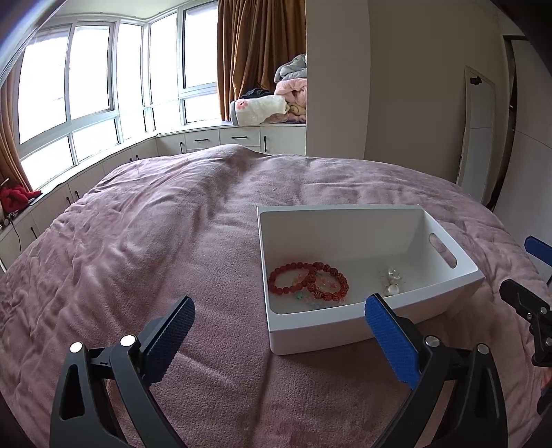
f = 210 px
Relative to the camera, pixel (x=384, y=112) sits at a depth of 42.5 in.
Depth comparison of pixel (x=397, y=73) and pixel (x=328, y=344): the farther is pixel (x=397, y=73).
Relative to the camera, pixel (x=216, y=112) is deeper than pixel (x=208, y=192) by 60.6 in.
Pixel (x=317, y=131) has a depth from the camera of 46.9 in.
The distance between the camera and pixel (x=216, y=263) comes out to 12.6 in.
Straight-line distance, pixel (x=216, y=263) to pixel (x=216, y=112): 91.9 in.
